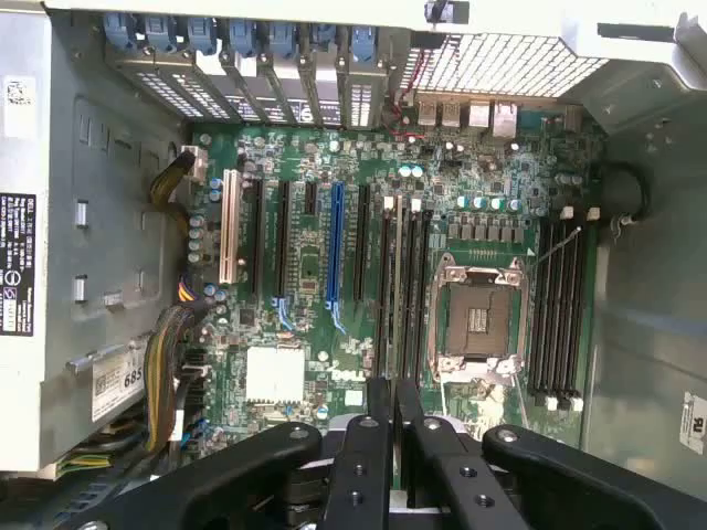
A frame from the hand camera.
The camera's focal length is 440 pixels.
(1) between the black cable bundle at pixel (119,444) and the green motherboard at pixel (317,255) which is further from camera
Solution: That would be the green motherboard.
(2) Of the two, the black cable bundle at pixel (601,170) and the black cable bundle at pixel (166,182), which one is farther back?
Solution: Farther: the black cable bundle at pixel (601,170)
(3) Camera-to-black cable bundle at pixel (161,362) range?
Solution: About 25.9 cm from the camera.
